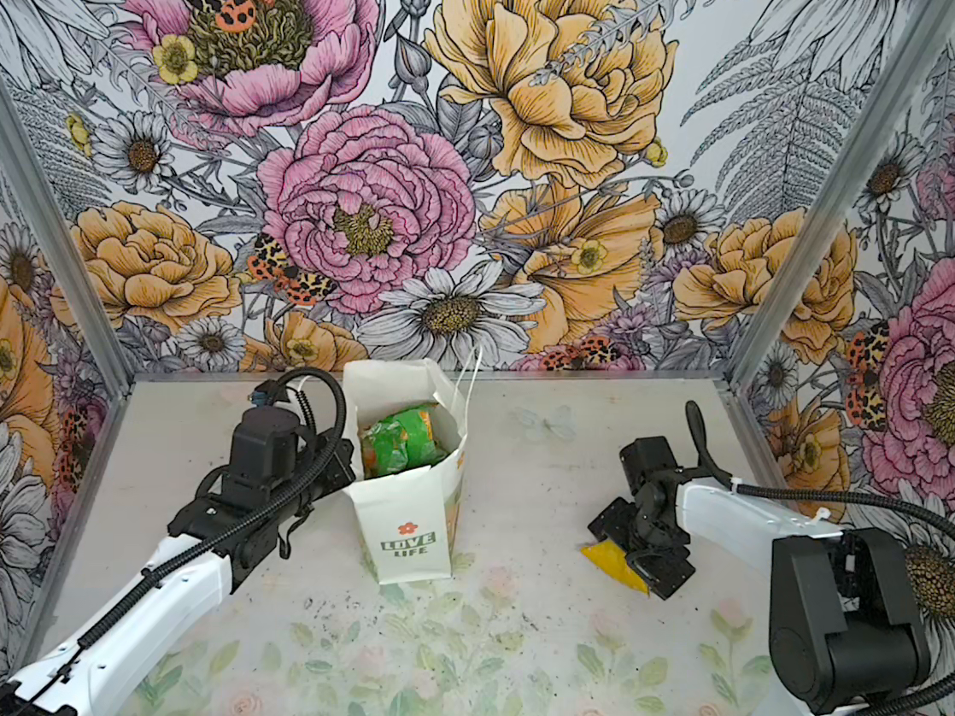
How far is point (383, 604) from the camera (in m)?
0.946
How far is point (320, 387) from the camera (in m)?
0.666
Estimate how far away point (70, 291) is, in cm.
107.8
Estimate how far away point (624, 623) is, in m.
0.930
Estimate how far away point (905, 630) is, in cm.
49.7
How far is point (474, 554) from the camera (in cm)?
99.5
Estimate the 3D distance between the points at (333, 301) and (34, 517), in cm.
59.1
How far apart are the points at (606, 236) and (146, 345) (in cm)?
84.7
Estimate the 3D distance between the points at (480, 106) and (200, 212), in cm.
44.9
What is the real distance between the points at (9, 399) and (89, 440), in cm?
26.2
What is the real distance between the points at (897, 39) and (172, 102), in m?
0.954
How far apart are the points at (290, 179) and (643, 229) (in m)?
0.562
